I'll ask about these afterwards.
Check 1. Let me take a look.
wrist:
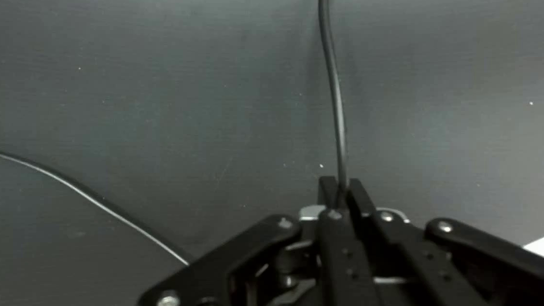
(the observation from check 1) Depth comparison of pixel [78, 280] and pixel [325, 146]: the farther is pixel [78, 280].
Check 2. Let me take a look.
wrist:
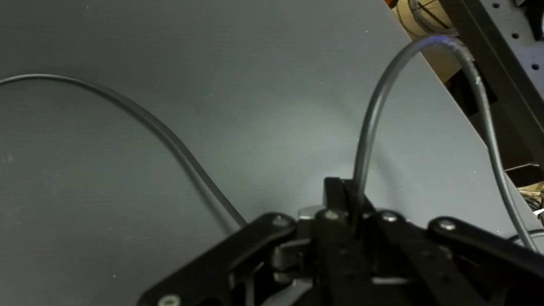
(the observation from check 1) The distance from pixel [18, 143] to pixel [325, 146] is 0.228 m.
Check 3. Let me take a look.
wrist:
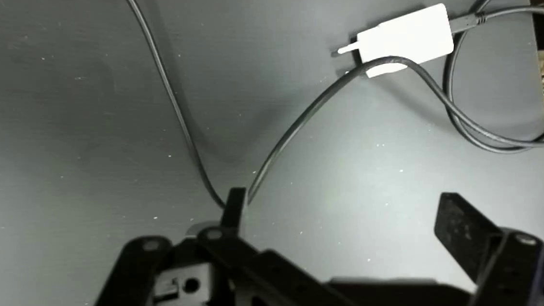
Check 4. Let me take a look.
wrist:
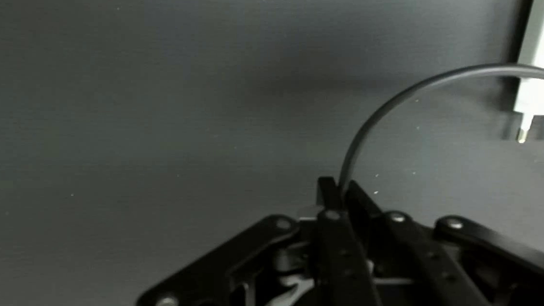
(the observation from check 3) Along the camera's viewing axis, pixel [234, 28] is 0.287 m out.
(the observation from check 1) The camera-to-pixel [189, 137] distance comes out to 0.253 m.
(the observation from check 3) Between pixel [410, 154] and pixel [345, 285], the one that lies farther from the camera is pixel [410, 154].
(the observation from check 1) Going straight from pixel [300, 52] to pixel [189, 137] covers 0.097 m.
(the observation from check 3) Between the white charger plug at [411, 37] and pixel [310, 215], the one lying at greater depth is pixel [310, 215].
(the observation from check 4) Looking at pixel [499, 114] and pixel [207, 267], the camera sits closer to pixel [207, 267].
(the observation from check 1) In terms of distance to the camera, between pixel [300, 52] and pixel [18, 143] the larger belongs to pixel [18, 143].
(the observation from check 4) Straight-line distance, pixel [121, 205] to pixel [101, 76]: 0.105 m.
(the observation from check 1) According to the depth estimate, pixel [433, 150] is 0.237 m from the camera.
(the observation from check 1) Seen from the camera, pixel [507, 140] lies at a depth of 0.230 m.
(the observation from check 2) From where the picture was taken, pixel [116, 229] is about 0.277 m away.
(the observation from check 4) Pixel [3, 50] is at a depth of 0.253 m.
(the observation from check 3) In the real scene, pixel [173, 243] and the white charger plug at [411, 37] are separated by 0.262 m, point to point.
